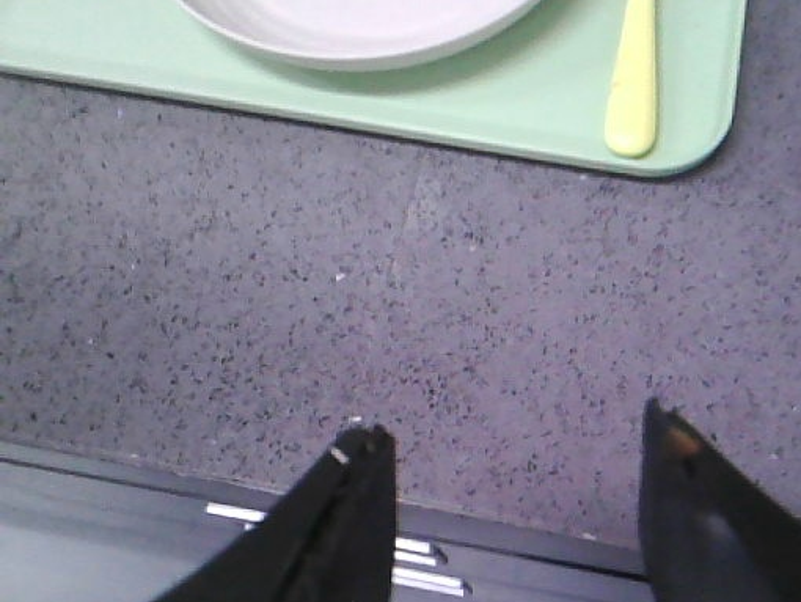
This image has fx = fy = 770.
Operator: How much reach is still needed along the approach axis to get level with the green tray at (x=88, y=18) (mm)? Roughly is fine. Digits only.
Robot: 310
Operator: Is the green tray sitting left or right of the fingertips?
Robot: left
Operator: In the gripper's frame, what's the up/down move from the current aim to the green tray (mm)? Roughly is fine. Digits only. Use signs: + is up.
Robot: 51
